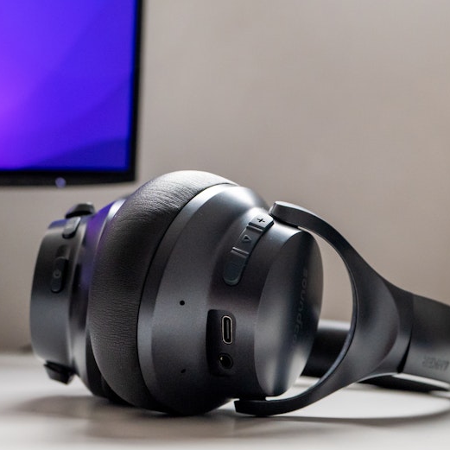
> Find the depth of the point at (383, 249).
0.865 metres.
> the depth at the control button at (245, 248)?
0.394 metres.
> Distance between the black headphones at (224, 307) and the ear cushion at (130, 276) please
0.036 metres.
